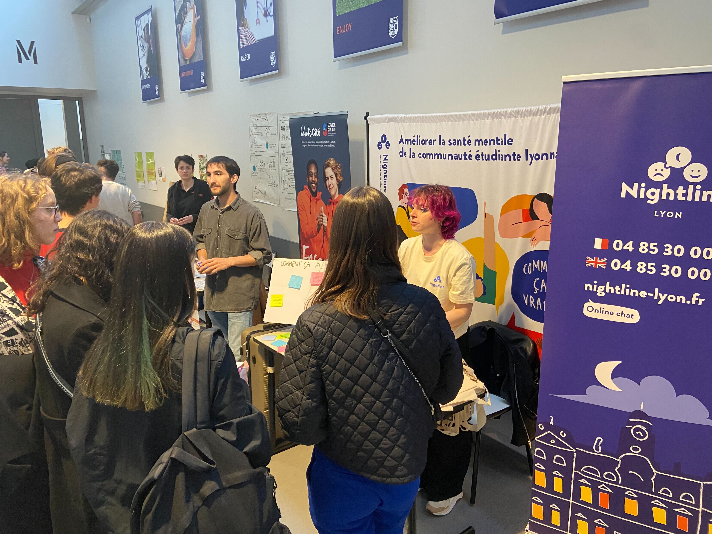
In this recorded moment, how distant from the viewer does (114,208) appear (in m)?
4.30

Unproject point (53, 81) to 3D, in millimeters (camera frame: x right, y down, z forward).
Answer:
(-5012, -3074, 8070)

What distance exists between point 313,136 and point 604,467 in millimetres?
2751

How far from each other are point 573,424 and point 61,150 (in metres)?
4.44

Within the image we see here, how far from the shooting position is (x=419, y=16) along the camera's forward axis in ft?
9.92

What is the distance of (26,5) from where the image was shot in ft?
24.8

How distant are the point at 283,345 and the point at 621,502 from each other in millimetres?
1629

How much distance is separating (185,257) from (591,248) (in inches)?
53.1

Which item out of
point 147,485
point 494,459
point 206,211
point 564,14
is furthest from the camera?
point 206,211

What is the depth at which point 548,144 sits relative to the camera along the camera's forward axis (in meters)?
2.31

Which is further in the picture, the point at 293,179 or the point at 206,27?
the point at 206,27

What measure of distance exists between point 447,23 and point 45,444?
9.26 feet

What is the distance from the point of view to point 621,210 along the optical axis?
1636 mm

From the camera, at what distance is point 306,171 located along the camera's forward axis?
3.75m

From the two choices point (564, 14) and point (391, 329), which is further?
point (564, 14)

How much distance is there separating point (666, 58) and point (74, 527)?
2690mm

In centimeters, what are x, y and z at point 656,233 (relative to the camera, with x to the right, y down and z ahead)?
(98, -11, 158)

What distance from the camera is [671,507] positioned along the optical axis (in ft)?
5.51

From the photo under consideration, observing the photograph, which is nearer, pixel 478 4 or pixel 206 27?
pixel 478 4

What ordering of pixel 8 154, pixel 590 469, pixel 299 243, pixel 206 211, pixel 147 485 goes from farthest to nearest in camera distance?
pixel 8 154
pixel 299 243
pixel 206 211
pixel 590 469
pixel 147 485

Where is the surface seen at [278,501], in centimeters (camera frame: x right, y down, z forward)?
(-38, 116, 241)

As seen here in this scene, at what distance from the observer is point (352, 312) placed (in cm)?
130

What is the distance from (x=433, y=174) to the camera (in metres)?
2.91
